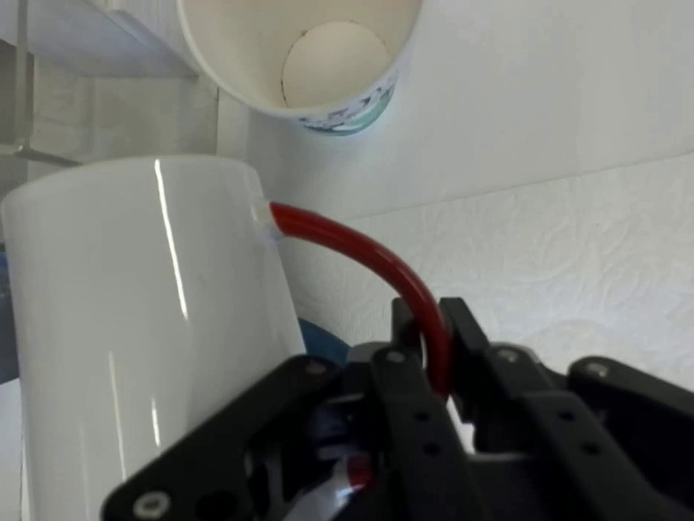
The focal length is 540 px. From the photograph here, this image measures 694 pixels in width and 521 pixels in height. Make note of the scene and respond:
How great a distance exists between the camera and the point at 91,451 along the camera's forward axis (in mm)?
119

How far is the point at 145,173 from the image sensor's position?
0.13 m

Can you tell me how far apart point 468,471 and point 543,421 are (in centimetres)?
2.1

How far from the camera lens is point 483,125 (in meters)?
0.29

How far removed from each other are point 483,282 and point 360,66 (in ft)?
0.44

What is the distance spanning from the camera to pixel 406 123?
299 millimetres

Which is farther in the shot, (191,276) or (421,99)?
(421,99)

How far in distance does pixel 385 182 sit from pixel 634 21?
15.0 centimetres

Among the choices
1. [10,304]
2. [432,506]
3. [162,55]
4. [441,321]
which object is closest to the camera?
[432,506]

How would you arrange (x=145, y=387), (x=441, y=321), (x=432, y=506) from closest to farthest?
1. (x=432, y=506)
2. (x=145, y=387)
3. (x=441, y=321)

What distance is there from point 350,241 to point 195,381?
5.6 cm

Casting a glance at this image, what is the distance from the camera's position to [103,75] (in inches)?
12.36

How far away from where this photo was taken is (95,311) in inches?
4.81

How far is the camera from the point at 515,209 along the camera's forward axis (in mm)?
293

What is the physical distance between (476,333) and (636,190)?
0.19 meters

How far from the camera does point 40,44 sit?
0.26 meters

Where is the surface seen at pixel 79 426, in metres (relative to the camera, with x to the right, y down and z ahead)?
(-0.060, 0.037, 0.120)

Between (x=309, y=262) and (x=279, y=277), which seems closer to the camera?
(x=279, y=277)

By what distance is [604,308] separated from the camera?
11.32 inches

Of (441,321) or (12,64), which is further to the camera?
(12,64)

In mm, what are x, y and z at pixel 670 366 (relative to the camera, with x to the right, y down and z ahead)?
(166, 54, 284)

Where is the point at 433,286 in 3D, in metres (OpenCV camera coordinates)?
(0.047, 0.014, 0.297)
